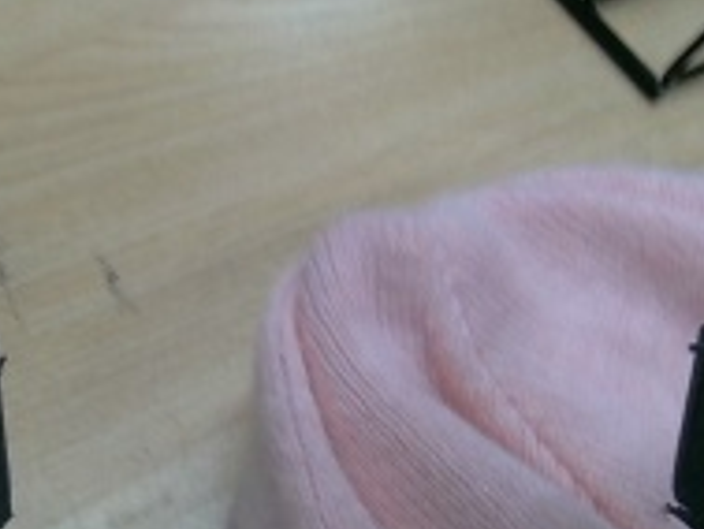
Q1. I'd like the distance from the camera to the surface at <154, 1>. No need to be exact. Spell it out.
A1. Two hundred eleven millimetres

Q2. distance between the pink beanie at <560, 434> and the surface at <672, 109>? No need to be exact. Spell it out.
A2. One hundred three millimetres

Q3. Which of these is closer to the viewer: the surface at <94, 512> or the surface at <463, 72>?
A3. The surface at <94, 512>

Q4. How far away from the viewer does the surface at <65, 27> sit? No need to be exact. Spell it out.
A4. Two hundred two millimetres

Q5. What is the depth value of the surface at <258, 214>? No need to be exact. Spell it out.
A5. One hundred eighty-four millimetres

Q6. In this picture, how far from the camera is the pink beanie at <560, 434>? No need to be exact. Spell it out.
A6. One hundred fifty-nine millimetres

Q7. Is the camera more than 120 millimetres away from the surface at <251, 422>? True or false?
A7. True

Q8. Let me know the depth of the surface at <672, 109>. No need to be exact. Spell it out.
A8. Two hundred twenty-one millimetres

